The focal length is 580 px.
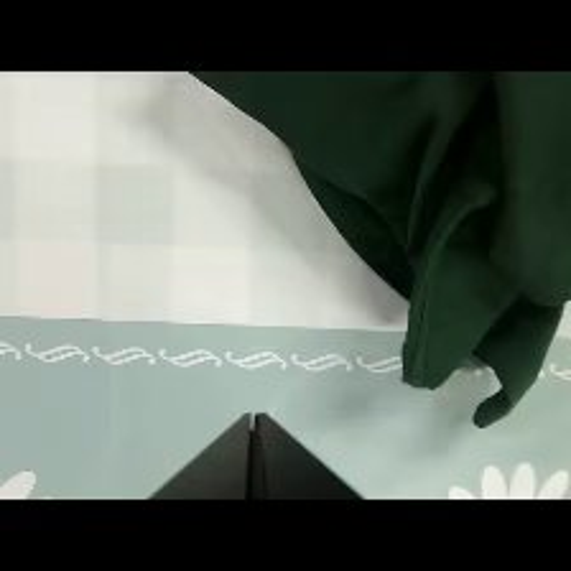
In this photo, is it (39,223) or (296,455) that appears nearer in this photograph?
(296,455)

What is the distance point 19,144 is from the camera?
0.303 metres

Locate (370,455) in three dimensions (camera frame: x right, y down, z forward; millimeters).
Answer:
(71, 80, 339)

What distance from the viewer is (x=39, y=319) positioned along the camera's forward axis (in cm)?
32.1

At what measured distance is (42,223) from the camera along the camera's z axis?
31.1 centimetres

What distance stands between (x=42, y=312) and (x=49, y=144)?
89mm

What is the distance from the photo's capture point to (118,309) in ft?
1.053

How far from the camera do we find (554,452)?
1.102ft

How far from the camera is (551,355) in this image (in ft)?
1.076

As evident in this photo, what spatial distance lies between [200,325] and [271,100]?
123mm

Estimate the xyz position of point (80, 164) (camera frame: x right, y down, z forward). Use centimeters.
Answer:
(-8.8, -8.0, 30.6)

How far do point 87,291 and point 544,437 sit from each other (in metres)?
0.270

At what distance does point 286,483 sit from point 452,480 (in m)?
0.236

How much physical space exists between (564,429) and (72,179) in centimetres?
30.6

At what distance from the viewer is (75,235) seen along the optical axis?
12.31 inches

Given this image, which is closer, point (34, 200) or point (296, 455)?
point (296, 455)

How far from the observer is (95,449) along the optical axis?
33.5 cm

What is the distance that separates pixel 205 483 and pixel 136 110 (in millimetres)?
225

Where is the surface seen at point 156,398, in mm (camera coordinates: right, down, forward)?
(-52, 46, 331)

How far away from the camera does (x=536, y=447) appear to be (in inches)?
13.22
